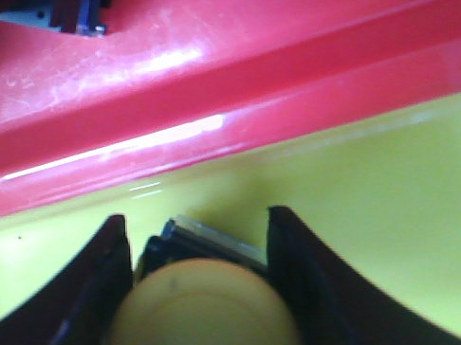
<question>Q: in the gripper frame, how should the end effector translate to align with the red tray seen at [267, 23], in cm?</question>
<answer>For the TCP to aim directly at the red tray seen at [267, 23], the required in-plane correction is 2.0 centimetres right and 4.7 centimetres up.</answer>
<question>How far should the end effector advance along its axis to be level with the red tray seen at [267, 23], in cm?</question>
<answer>Looking down the gripper's axis, the fingertips are behind the red tray seen at [267, 23] by 5.4 centimetres.</answer>
